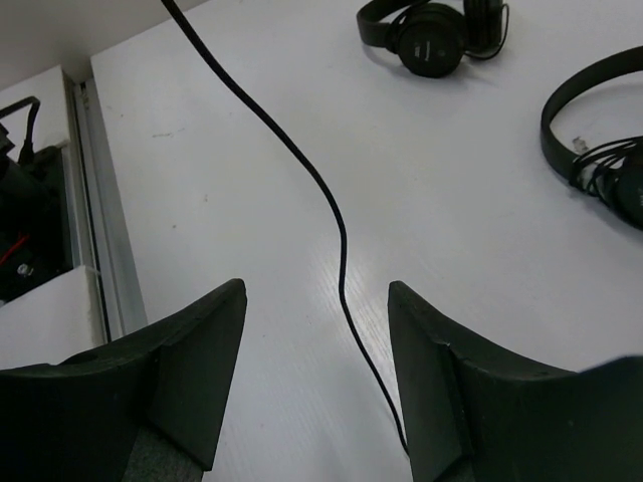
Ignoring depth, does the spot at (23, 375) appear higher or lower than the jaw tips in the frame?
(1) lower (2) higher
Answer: 1
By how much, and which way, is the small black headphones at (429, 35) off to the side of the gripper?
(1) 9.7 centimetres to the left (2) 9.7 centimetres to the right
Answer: 2
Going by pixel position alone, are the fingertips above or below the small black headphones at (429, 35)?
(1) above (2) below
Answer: 2
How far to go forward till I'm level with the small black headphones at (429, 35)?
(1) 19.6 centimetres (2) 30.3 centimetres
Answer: 2
